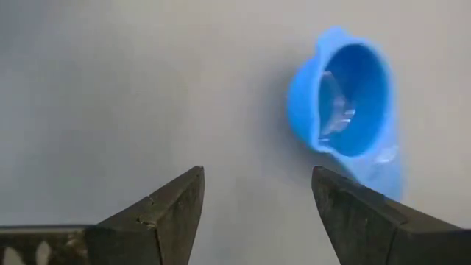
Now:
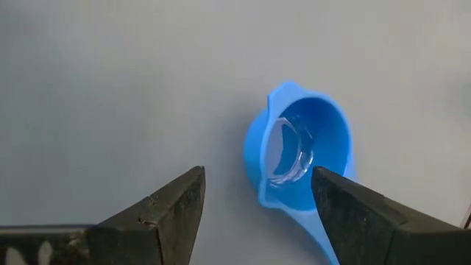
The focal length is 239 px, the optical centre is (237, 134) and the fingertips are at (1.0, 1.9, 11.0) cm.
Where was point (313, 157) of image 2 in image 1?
[355, 109]
